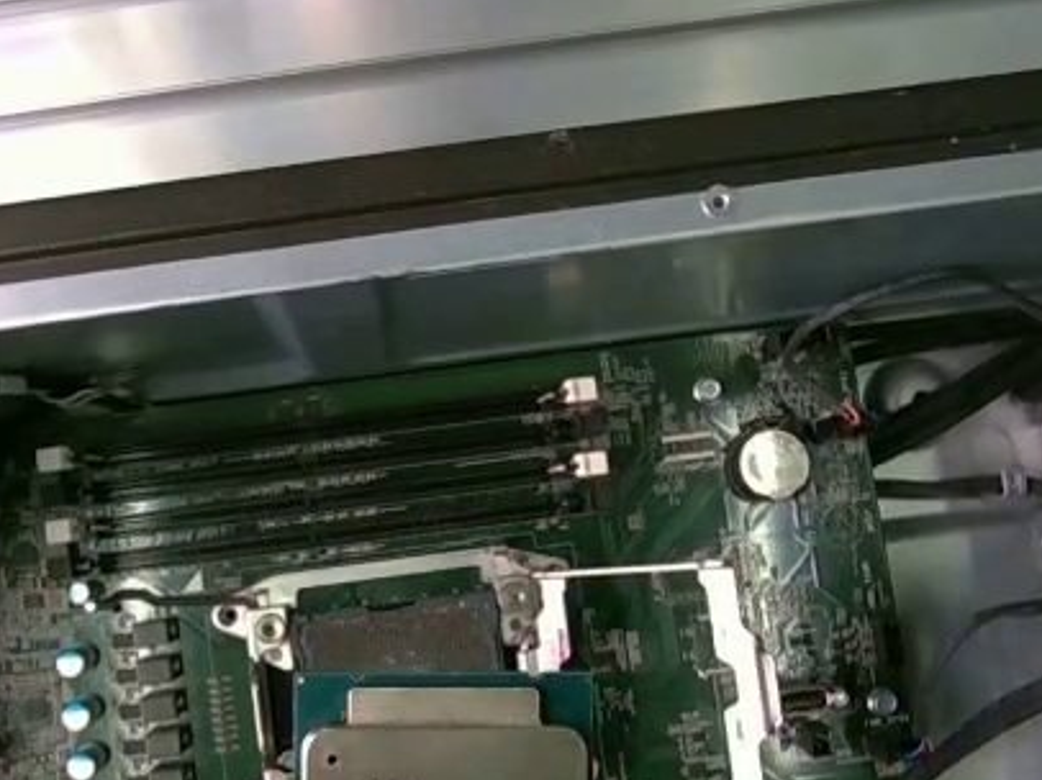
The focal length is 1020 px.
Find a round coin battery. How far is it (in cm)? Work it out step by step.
Location: (768, 463)
Opposite edges: (727, 464), (812, 464)
Size in pixels = 812 − 727 = 85 px
Real size ≈ 2.4 cm
Distance = focal length × real size ÷ size in pixels = 1020 × 2.4 ÷ 85 = 28.8 cm
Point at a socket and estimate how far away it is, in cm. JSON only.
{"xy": [399, 635], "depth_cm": 28.8}
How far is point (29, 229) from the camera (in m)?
0.151
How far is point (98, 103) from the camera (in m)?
0.322
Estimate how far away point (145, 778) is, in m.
0.288
